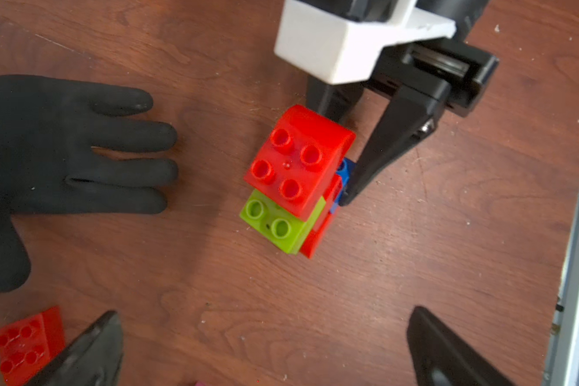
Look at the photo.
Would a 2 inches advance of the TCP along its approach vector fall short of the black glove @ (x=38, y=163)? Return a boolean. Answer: True
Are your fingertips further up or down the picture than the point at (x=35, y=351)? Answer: In the picture, the fingertips appear further up.
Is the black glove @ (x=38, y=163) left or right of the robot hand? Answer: The side of the gripper that the black glove @ (x=38, y=163) is on is the left.
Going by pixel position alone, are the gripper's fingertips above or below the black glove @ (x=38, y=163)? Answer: The gripper's fingertips appear below the black glove @ (x=38, y=163) in the picture.
